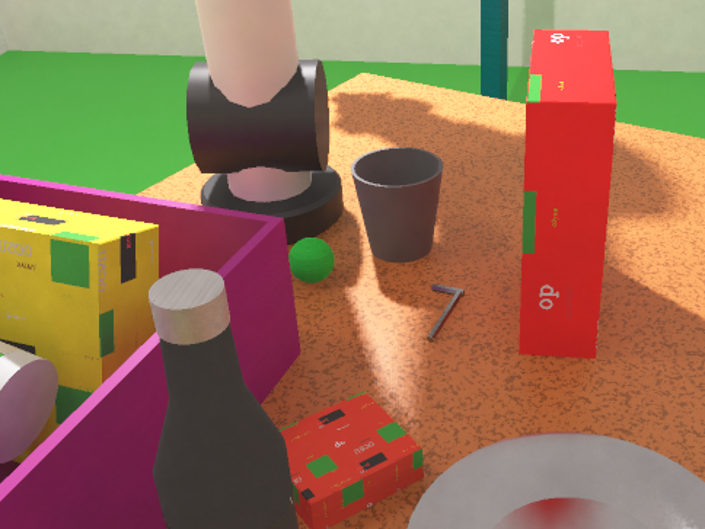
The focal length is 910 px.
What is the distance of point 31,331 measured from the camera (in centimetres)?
58.0

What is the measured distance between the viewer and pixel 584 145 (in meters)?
0.59

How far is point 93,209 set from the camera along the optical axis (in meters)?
0.72

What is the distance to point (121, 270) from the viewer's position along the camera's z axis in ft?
1.86

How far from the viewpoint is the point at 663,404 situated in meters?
0.63

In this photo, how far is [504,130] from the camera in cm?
105.8

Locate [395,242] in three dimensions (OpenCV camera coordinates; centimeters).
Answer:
(3.8, -2.0, 80.8)

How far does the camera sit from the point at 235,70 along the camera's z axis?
79.4 cm

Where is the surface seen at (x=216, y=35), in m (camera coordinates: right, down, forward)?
(-0.113, -0.192, 0.780)

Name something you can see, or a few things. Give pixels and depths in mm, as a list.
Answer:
- hex key [447, 309]: 744 mm
- bottle [220, 462]: 396 mm
- box [565, 191]: 614 mm

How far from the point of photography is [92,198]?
2.337 ft
